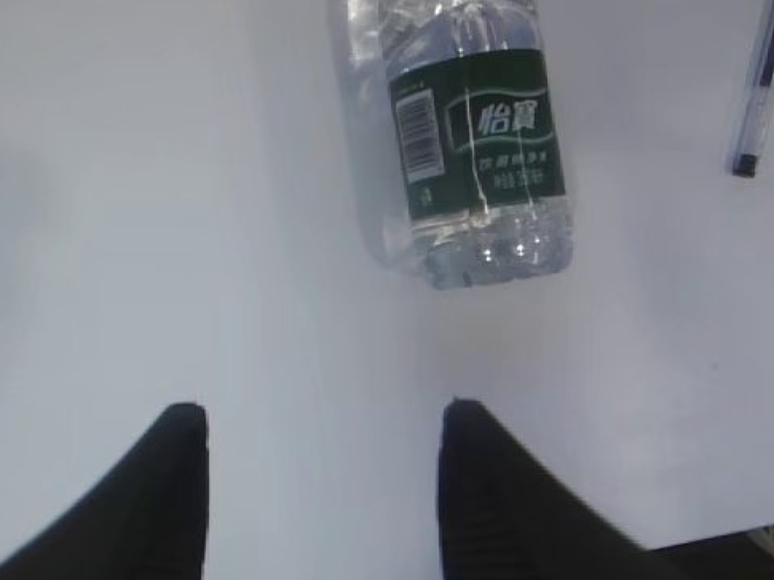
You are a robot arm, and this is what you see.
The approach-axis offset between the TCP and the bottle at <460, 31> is 0.189 meters.
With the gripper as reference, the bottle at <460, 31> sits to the right.
